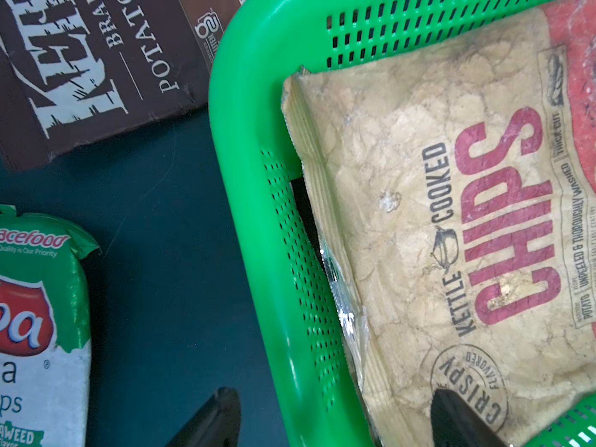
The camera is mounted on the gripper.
To face the green basket at (252, 218) head-on, the hand should translate 3.7 cm left and 4.1 cm up.
I need to move sideways to line up with the tan-and-red CHIPS bag at (440, 198), and the move is 5.5 cm right.
From the wrist cam's viewpoint, getting the tool on the tan-and-red CHIPS bag at (440, 198) means going up.
For the fingertips to be even with the tan-and-red CHIPS bag at (440, 198), the arm must advance 8.2 cm.
